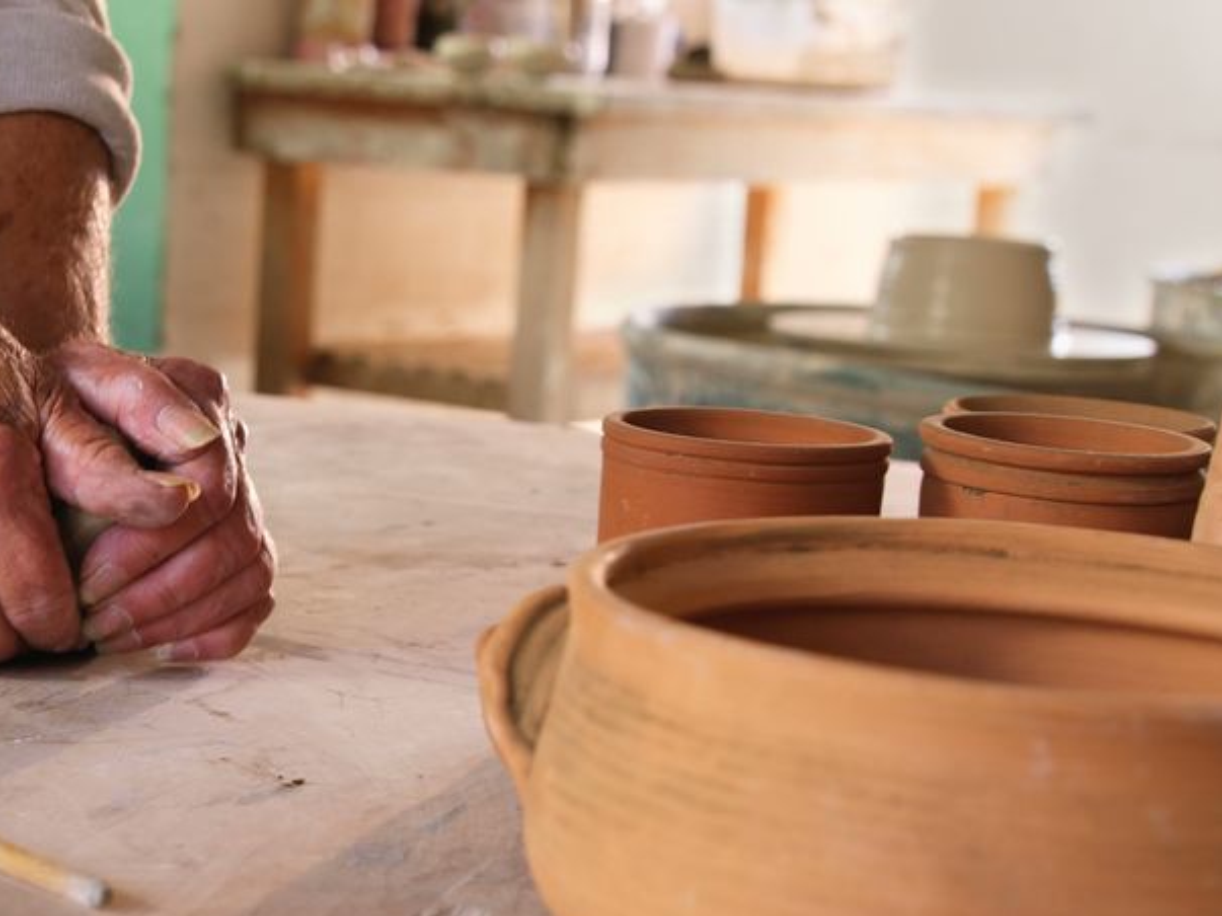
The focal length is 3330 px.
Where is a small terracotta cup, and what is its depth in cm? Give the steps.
Location: (734, 467)
Edges: (600, 471), (886, 463)
Span in pixels = √((886 − 600)² + (471 − 463)²) = 286 px
Real span ≈ 9.7 cm
Distance = focal length × real span / span in pixels = 3330 × 9.7 / 286 = 112.9 cm
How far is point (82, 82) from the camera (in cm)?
149.2
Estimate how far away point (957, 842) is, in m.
0.811
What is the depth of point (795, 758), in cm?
82.2
